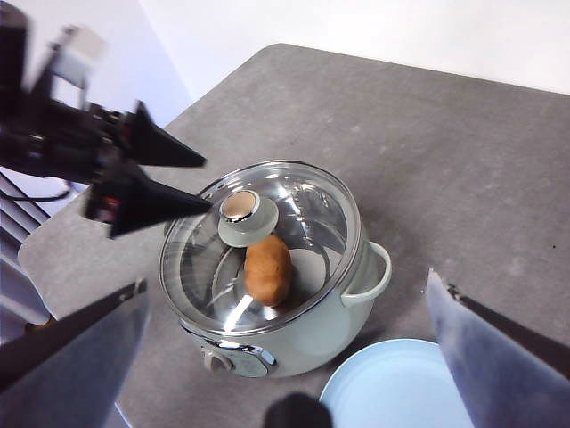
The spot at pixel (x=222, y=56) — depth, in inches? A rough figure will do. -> About 50 inches
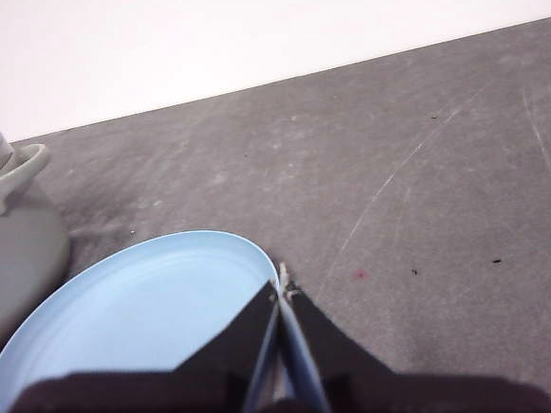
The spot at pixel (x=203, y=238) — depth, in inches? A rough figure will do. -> About 14 inches
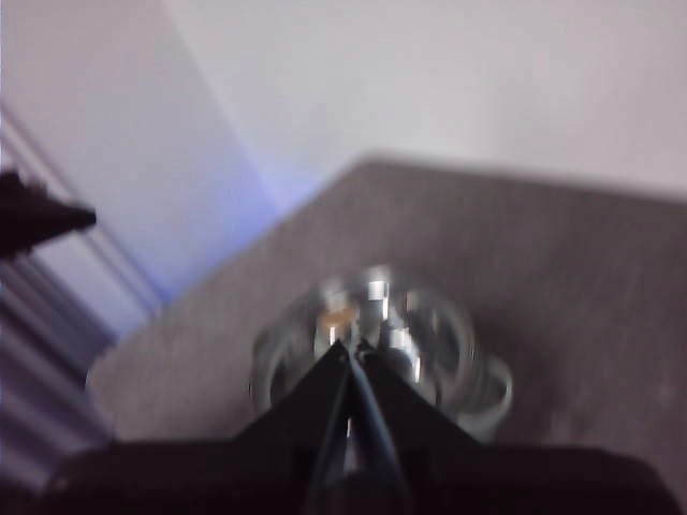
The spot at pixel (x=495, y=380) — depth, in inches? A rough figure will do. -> About 18 inches
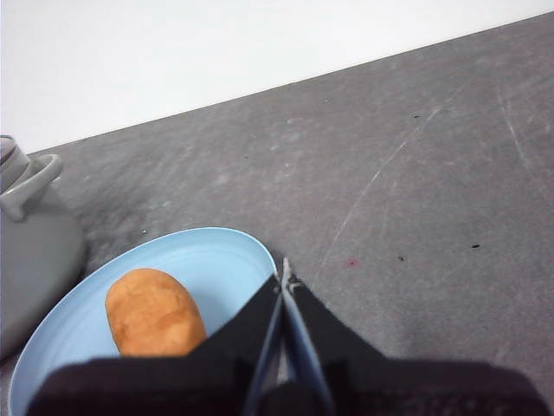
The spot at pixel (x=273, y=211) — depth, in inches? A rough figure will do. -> About 16 inches
